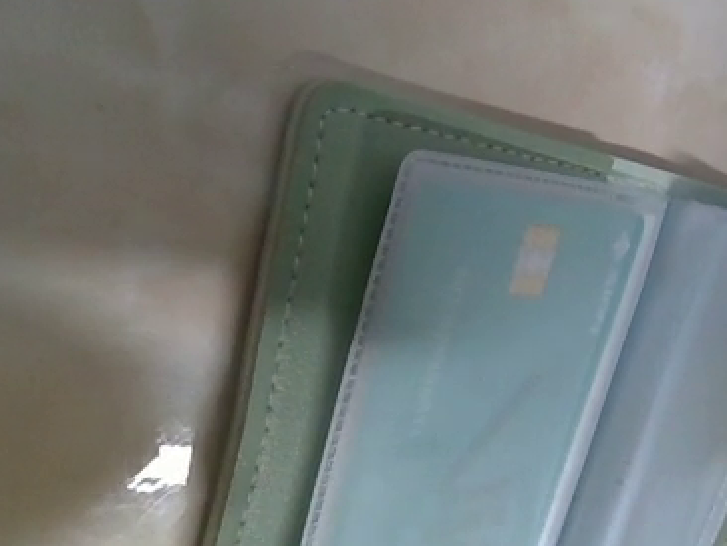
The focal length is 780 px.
The distance between the camera and point (507, 411) comes out to thirteen centimetres.
Going straight from point (46, 411) to point (507, 411) covers seven centimetres.
The depth of point (259, 213) is ten centimetres.
The front-to-back separation from point (18, 137) back to point (561, 183) is four centimetres.
Point (418, 503) and point (46, 411) differ in depth, and the closer of them is point (46, 411).
